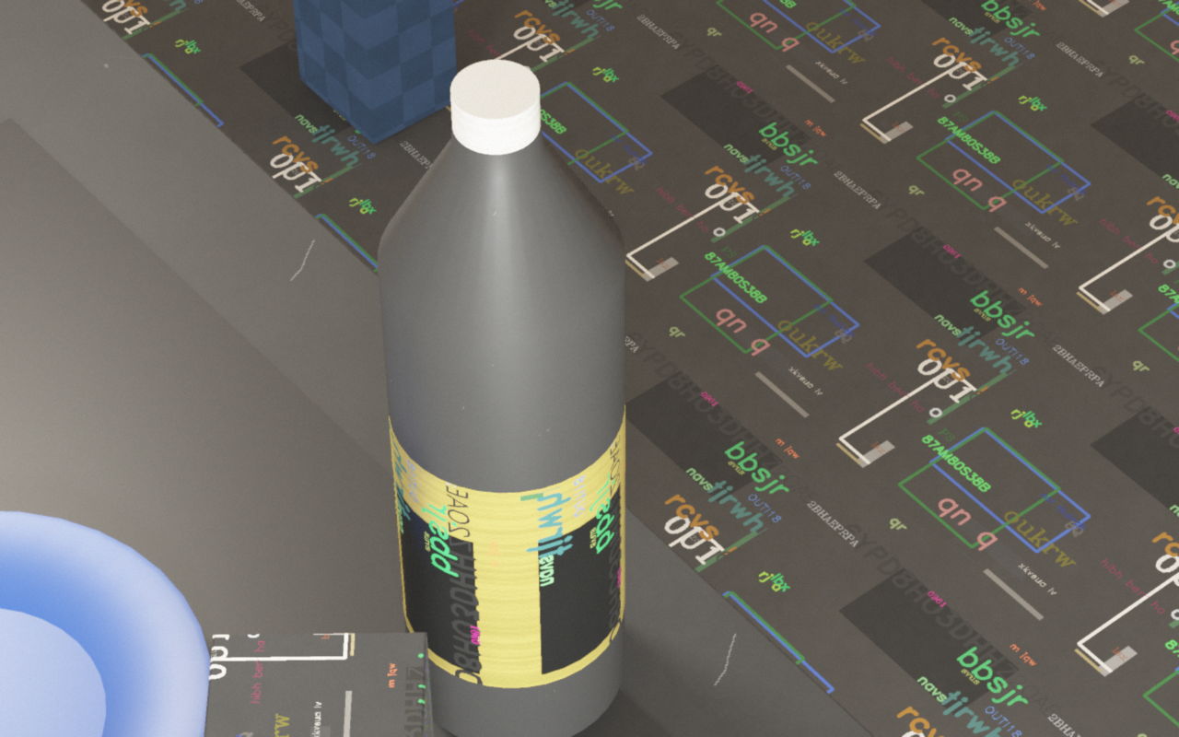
Point (1051, 129) sits 2.8 metres from the camera.
Relative to the camera, point (404, 186) sits at a depth of 2.7 metres.
Of point (242, 695) and point (292, 500), the one nearer the lens is point (242, 695).
Looking through the camera, point (633, 305) is about 2.6 metres away.
From the camera's viewpoint, the farther of the bottle at pixel (507, 420) and point (17, 152) is point (17, 152).
